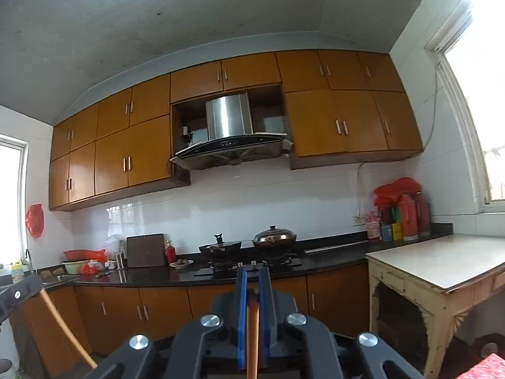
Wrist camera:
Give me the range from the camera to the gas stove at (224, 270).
150 cm
